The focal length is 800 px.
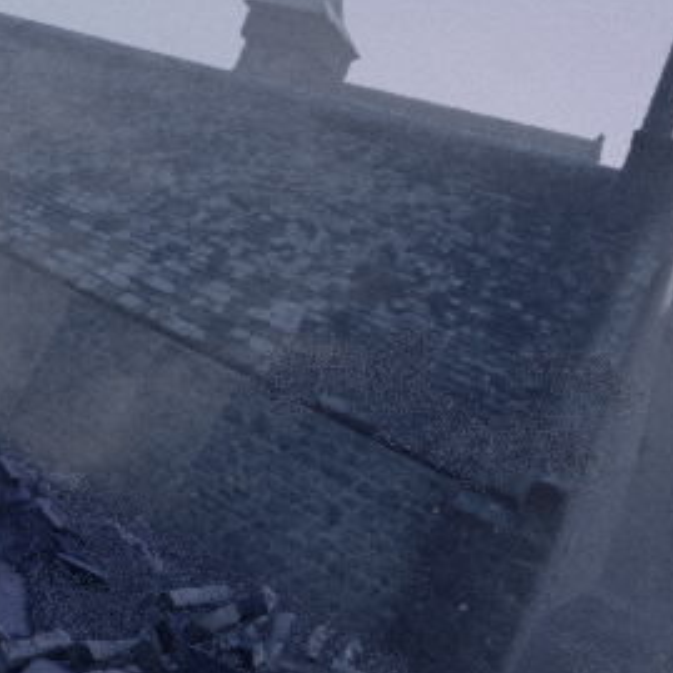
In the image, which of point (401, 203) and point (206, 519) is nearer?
point (206, 519)

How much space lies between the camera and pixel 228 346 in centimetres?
1292

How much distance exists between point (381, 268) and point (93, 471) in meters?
6.07

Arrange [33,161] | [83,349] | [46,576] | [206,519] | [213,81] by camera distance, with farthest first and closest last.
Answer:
[213,81]
[33,161]
[83,349]
[206,519]
[46,576]

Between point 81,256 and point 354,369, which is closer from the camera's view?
point 354,369

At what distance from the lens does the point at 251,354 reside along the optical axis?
1281cm

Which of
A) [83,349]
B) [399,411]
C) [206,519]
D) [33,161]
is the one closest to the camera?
[399,411]

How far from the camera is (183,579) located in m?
11.2

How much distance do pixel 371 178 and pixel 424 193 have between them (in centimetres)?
122

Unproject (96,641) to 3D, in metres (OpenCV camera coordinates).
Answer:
(-2.28, 2.78, 7.85)

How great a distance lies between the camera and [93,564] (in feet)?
33.9

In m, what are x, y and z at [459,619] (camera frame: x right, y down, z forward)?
(1.47, 3.41, 10.84)

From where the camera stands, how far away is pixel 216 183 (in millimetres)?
16696

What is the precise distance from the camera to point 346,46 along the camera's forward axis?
3542 cm

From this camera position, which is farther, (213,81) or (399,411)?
(213,81)

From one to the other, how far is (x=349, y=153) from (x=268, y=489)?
27.6 feet

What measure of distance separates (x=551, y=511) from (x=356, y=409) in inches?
117

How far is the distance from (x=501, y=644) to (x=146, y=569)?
14.6 ft

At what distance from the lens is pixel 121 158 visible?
17500 millimetres

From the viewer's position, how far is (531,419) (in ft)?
39.2

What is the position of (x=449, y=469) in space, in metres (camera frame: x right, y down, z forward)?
(1.45, 1.67, 11.28)

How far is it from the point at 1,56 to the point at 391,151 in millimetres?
13251

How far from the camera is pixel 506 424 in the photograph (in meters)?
11.7
